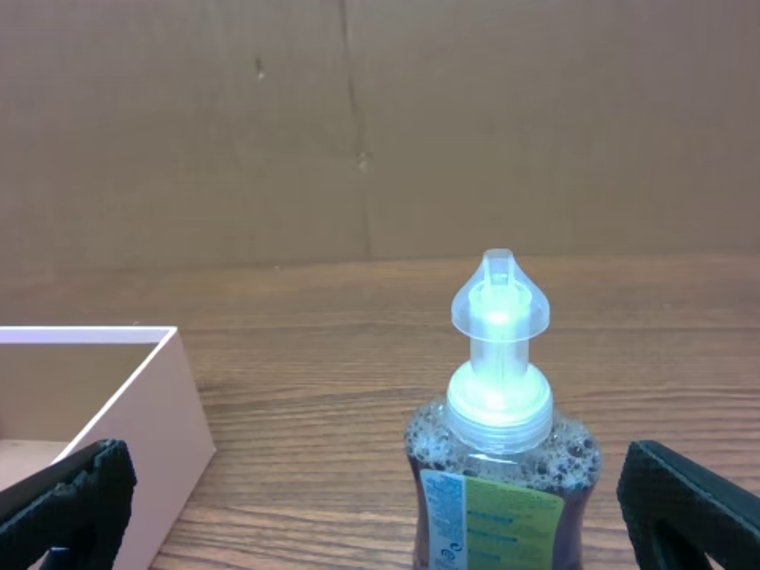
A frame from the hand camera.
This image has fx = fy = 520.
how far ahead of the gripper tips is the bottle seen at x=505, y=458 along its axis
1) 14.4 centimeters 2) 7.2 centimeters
2
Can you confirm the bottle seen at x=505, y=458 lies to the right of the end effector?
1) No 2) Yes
2
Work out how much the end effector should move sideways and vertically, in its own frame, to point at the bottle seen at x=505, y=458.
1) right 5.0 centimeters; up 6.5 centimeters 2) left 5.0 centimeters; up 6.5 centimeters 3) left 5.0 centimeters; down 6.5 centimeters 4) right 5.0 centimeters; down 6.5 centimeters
4
